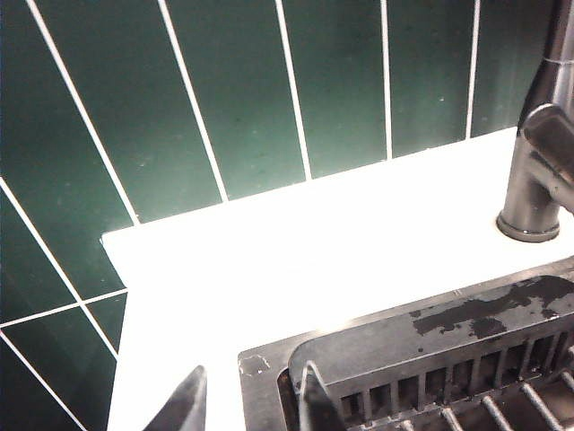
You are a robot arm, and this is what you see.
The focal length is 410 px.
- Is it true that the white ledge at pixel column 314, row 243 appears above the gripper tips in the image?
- Yes
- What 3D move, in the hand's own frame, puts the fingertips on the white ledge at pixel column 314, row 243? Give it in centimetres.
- Right by 2.6 centimetres, down by 13.2 centimetres, forward by 26.4 centimetres
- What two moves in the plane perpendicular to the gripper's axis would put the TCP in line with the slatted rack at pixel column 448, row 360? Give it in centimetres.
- Right by 11.0 centimetres, down by 13.5 centimetres
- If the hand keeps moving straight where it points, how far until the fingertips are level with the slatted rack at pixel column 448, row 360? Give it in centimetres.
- 12.7 centimetres
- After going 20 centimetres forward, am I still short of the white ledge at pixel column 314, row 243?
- Yes
